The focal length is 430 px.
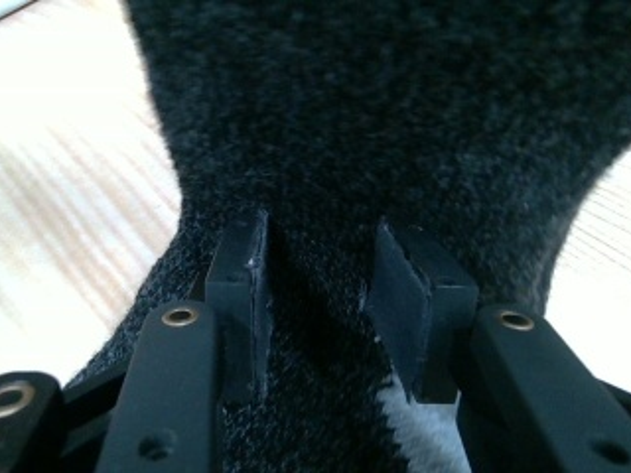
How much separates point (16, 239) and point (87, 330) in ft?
0.15

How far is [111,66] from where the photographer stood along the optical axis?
0.595ft

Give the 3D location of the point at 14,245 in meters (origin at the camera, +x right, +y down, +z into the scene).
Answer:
(-0.101, 0.003, 0.137)

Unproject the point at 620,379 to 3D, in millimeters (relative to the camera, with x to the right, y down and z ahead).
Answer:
(82, 39, 121)

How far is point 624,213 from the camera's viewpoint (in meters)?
0.15

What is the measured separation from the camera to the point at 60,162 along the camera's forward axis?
0.508 ft

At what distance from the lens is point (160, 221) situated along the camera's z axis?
14.3cm

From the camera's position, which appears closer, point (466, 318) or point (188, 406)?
point (188, 406)

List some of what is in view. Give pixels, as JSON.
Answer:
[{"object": "dark fabric", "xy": [420, 119]}]

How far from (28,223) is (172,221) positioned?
5.1 cm

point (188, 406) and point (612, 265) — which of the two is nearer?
point (188, 406)

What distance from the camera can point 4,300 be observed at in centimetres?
12.7

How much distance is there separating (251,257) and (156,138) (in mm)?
104

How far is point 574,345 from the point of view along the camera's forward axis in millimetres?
125

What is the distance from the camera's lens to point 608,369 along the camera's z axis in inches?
4.80

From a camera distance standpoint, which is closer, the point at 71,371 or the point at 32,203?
the point at 71,371

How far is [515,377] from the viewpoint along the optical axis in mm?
57
